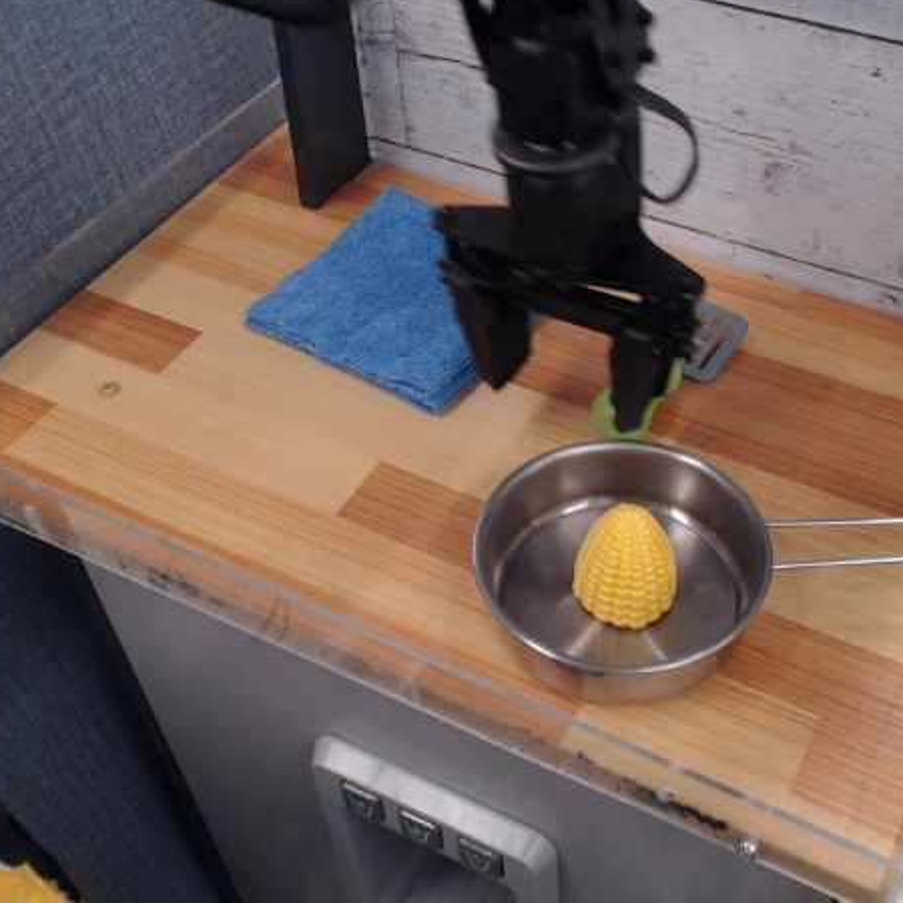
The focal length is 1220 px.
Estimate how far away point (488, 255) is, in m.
0.432
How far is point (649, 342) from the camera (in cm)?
40.4
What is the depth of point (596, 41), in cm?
34.4
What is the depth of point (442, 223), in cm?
42.7
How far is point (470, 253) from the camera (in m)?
0.432
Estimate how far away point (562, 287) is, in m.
0.427
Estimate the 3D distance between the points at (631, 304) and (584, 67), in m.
0.090
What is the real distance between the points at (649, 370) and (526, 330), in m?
0.074
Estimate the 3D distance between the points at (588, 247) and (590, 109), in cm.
4.8
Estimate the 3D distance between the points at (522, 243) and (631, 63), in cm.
7.0
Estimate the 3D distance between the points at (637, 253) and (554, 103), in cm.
6.7
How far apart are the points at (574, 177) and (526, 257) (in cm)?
4.2
